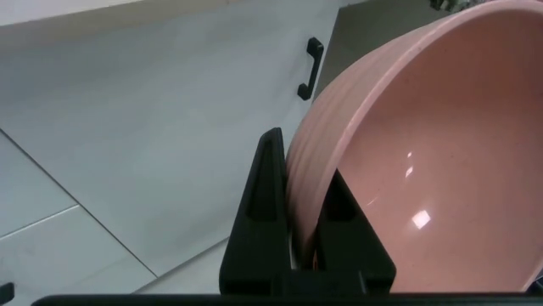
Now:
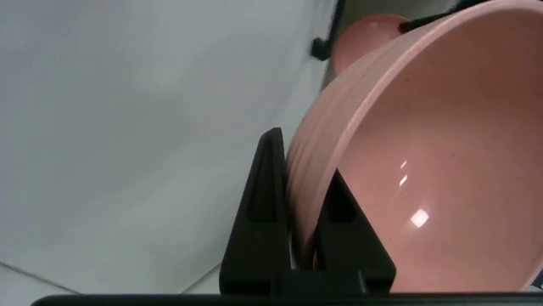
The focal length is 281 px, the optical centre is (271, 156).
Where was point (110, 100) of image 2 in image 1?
[160, 128]
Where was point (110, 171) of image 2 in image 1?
[152, 167]
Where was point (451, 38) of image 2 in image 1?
on the gripper
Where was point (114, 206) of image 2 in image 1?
[150, 189]
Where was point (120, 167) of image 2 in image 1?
[158, 165]
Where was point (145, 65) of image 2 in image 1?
[182, 109]
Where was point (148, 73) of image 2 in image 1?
[183, 113]
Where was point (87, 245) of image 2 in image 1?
[130, 212]
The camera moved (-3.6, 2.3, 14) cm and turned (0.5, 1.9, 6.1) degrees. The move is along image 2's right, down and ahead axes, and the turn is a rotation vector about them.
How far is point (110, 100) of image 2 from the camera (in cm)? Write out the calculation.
Same point in image 1: (160, 128)
Lens distortion: small
Corrected for the turn = (160, 128) rotated by (-0.5, -1.9, -6.1) degrees = (147, 143)
Shift in y = 143 - 100 = 43 px
Pixels from centre = 143 - 156 = -13 px
Depth = (focal length · move down - pixels from centre · move ahead) / shift = (281 · 2.3 - (-13) · 14) / 43 = (646.3 - (-182)) / 43 = 828.3 / 43 = 19.3 cm
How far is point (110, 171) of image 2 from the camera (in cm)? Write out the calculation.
Same point in image 1: (152, 167)
Lens distortion: small
Corrected for the turn = (152, 167) rotated by (-0.5, -1.9, -6.1) degrees = (143, 183)
Shift in x = 143 - 110 = 33 px
Pixels from centre = 143 - 271 = -128 px
Depth = (focal length · move right - pixels from centre · move ahead) / shift = (281 · (-3.6) - (-128) · 14) / 33 = (-1011.6 - (-1792)) / 33 = 780.4 / 33 = 23.6 cm
